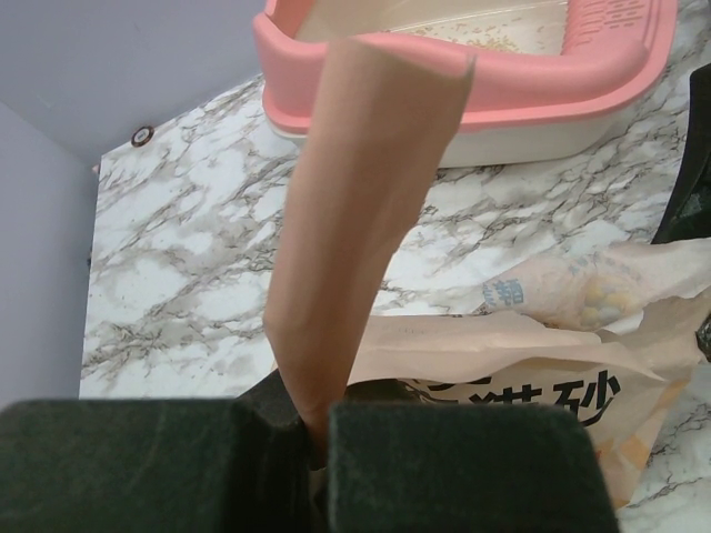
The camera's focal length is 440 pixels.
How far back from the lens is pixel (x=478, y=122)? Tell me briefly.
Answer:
Pixel (x=478, y=122) sits about 343 millimeters away.
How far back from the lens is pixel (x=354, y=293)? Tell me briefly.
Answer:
Pixel (x=354, y=293) sits about 68 millimeters away.
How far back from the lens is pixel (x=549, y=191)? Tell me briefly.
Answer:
Pixel (x=549, y=191) sits about 394 millimeters away.
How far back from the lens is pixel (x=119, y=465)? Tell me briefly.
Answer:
Pixel (x=119, y=465) sits about 31 millimeters away.
